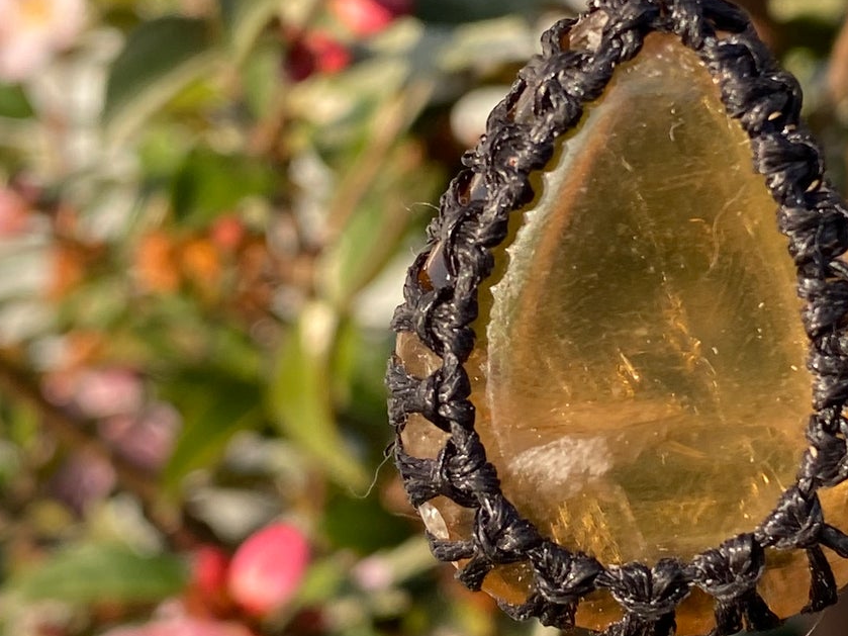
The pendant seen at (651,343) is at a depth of 14.2 cm.
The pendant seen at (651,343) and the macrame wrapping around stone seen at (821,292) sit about 1.0 cm from each other.
